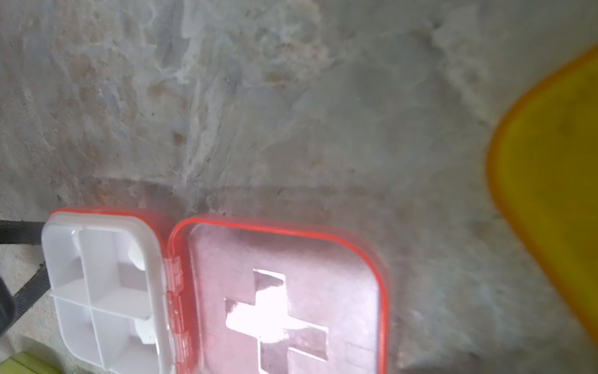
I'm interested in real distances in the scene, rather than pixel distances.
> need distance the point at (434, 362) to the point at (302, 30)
8.7 cm.
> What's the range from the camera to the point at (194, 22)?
10.4 cm.
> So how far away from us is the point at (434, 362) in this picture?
9.5 cm.
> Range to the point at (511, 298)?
8.7 cm.
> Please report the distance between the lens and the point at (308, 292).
10.5 cm.
